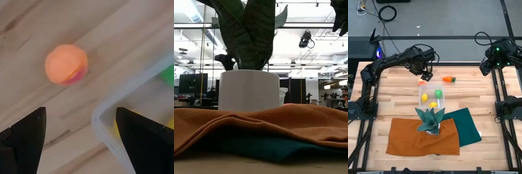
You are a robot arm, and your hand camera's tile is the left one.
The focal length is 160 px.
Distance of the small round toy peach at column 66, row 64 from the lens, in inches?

7.1 in

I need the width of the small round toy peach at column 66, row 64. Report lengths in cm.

5.4 cm

